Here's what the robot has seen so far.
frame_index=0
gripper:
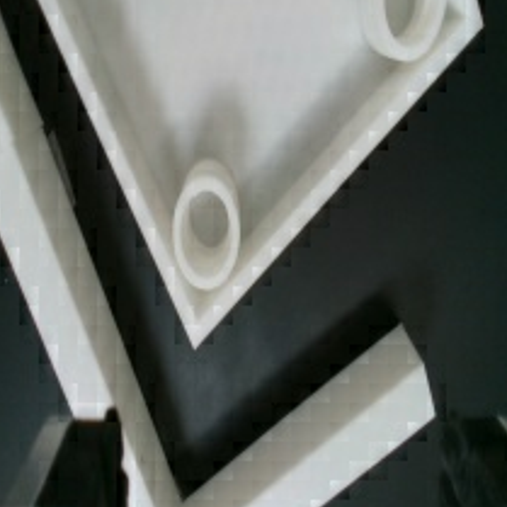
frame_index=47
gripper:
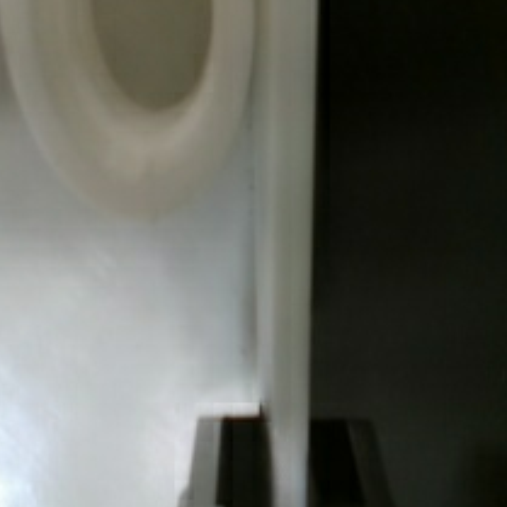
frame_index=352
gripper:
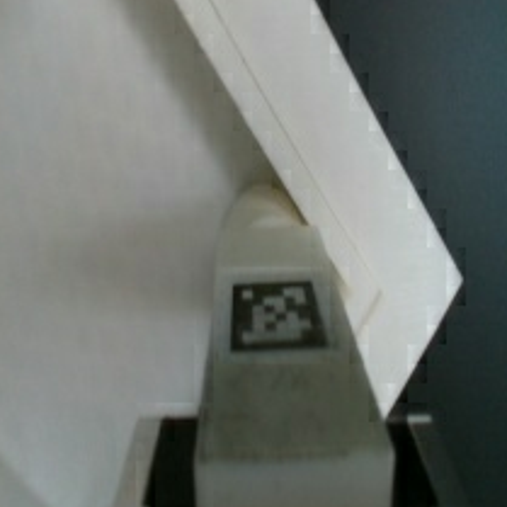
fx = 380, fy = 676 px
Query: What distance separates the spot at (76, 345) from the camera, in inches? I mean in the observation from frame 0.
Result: 7.6
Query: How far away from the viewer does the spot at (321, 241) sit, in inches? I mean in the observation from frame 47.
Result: 3.9
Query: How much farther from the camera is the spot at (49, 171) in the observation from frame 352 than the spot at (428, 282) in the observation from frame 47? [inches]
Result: 1.1
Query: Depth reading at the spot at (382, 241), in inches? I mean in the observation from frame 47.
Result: 3.9
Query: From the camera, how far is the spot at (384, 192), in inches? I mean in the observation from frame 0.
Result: 8.5
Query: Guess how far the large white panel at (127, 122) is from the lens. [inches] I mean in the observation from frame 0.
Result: 7.6
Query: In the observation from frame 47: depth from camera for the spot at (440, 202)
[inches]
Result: 3.9
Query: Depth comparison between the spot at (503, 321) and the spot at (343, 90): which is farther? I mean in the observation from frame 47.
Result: spot at (503, 321)
